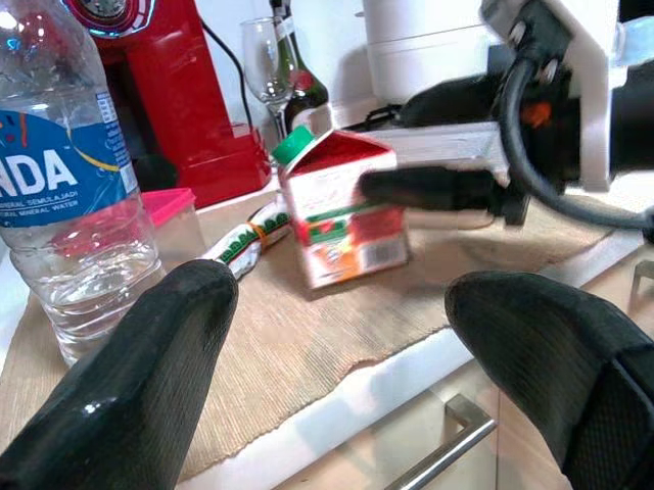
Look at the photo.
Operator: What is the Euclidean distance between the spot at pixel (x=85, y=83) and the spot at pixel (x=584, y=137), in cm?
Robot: 19.7 cm.
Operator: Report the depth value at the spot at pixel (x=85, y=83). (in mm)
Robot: 168 mm.
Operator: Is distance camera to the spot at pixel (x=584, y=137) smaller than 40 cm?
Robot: Yes.
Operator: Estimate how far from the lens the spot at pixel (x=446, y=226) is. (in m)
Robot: 0.315 m.
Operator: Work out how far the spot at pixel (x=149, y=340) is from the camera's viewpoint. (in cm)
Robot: 6.2 cm.
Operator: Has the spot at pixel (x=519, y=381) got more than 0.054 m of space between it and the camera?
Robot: Yes.
